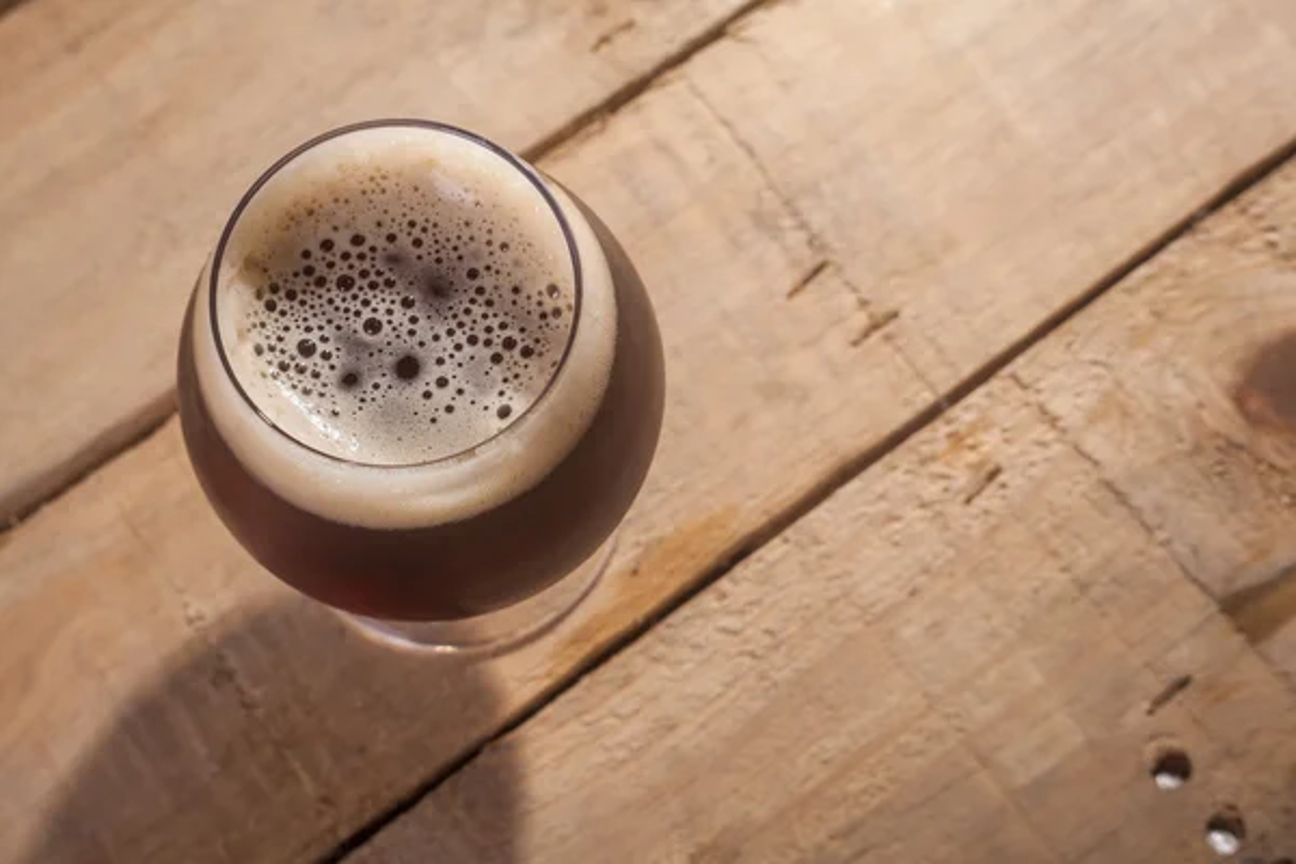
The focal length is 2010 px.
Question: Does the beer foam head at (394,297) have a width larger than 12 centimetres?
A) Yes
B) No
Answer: B) No

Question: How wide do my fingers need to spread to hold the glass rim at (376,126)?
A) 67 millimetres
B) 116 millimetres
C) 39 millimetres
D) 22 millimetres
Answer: A) 67 millimetres

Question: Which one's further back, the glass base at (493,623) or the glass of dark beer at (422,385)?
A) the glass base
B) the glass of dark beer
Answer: A) the glass base

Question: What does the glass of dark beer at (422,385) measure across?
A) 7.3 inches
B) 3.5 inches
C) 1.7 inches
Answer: B) 3.5 inches

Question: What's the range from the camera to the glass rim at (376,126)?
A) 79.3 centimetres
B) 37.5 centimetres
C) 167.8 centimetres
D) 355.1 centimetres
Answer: B) 37.5 centimetres

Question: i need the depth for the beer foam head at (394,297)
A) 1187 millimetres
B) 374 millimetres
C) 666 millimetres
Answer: B) 374 millimetres

